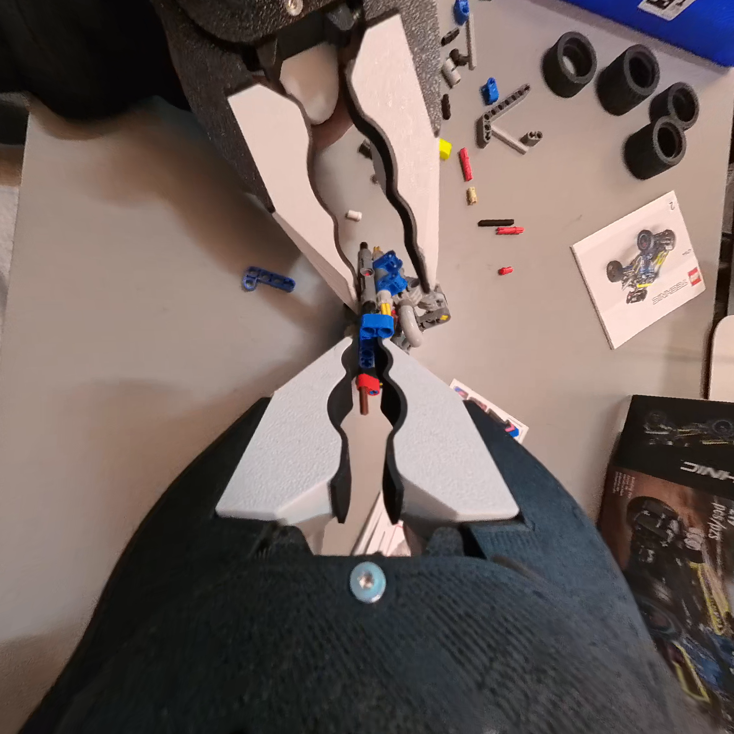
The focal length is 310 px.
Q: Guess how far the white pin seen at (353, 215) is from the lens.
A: 8.6 in
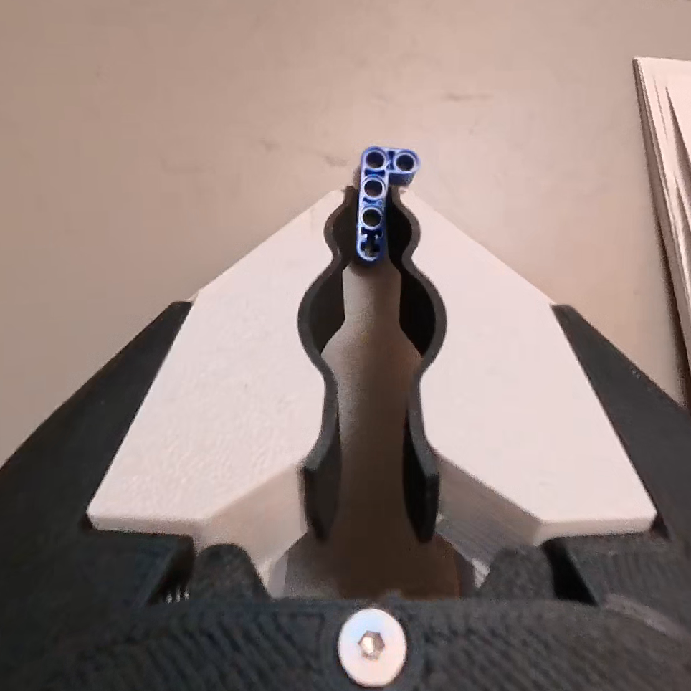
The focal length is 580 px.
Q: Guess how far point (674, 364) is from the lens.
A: 6.0 in
